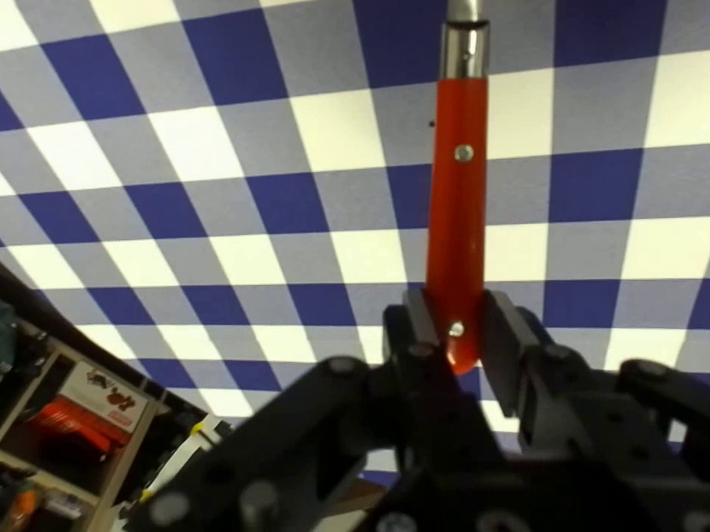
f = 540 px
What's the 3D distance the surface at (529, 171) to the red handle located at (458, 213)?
139 millimetres

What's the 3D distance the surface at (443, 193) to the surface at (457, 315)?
36 millimetres

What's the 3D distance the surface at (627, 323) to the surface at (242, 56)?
270 millimetres

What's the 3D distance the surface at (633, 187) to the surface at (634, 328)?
108 millimetres

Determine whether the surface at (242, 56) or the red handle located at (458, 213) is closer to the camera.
the red handle located at (458, 213)

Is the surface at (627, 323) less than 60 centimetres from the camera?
yes

